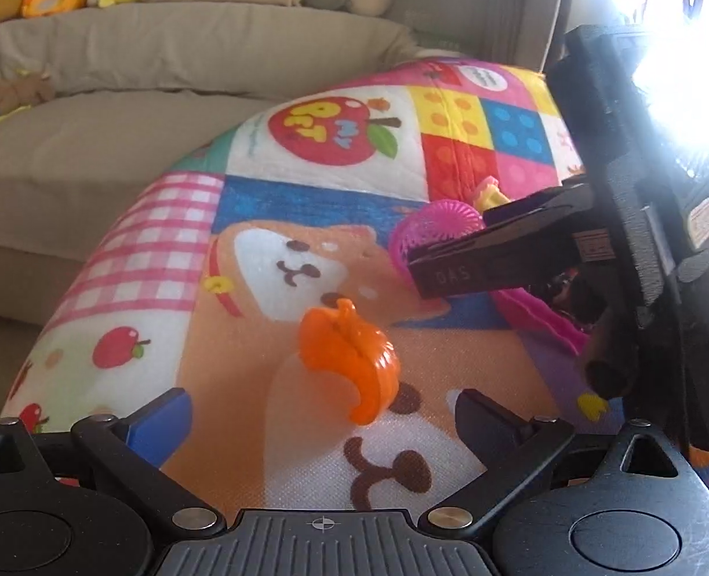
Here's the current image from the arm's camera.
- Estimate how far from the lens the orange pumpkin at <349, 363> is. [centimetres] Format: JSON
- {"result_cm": 18.4}
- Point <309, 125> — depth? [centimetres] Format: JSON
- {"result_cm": 43.3}
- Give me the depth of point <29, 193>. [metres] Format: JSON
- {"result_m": 0.582}
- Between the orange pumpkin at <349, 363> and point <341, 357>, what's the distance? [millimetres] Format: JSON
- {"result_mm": 5}
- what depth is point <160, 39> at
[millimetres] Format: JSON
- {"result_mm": 981}
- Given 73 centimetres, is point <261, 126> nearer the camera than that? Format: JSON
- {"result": true}
